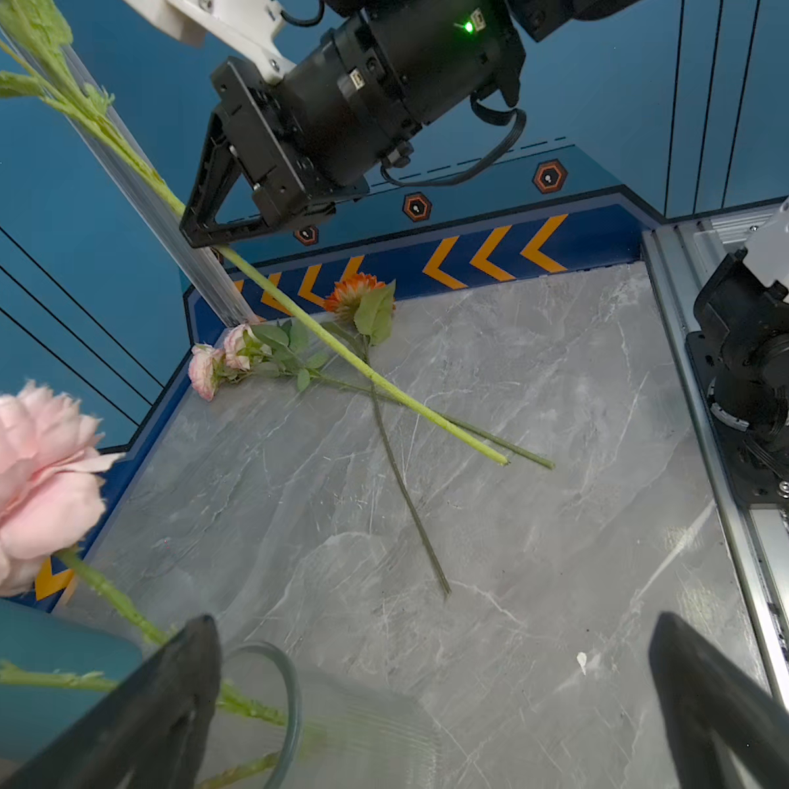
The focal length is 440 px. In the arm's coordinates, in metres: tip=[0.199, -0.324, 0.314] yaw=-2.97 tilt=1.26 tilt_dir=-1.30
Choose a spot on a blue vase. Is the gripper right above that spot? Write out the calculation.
Blue vase: at (2, 721)
Going straight down, the gripper lands at: (560, 787)
Gap right in the picture ≈ -0.398 m
Gap up in the picture ≈ 0.041 m
Picture right, in the arm's axes = (cos(yaw), sin(yaw)) = (cos(-2.97), sin(-2.97)) = (-0.985, -0.171)
Picture up, in the arm's axes = (-sin(yaw), cos(yaw)) = (0.171, -0.985)
Move = gap right × picture right + gap up × picture up = -0.398 × (-0.985, -0.171) + 0.041 × (0.171, -0.985) = (0.399, 0.028) m
Goal = tip + move = (0.199, -0.324) + (0.399, 0.028) = (0.598, -0.296) m
Distance to move = √(0.399² + 0.028²) = 0.400 m
Lined up (within 0.02 m)? 0.400 ≥ 0.02, so no
